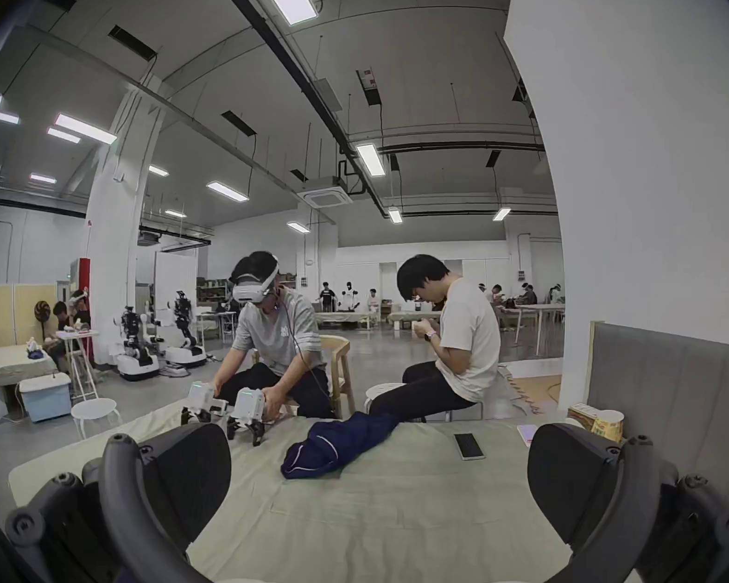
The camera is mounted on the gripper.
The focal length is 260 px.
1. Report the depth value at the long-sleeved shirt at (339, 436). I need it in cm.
74
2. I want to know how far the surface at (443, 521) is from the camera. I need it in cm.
41
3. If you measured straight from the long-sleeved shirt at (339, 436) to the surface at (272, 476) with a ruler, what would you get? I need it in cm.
24
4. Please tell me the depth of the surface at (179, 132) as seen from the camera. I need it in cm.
477
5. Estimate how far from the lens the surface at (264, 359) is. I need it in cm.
137
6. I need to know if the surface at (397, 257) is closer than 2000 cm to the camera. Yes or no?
yes
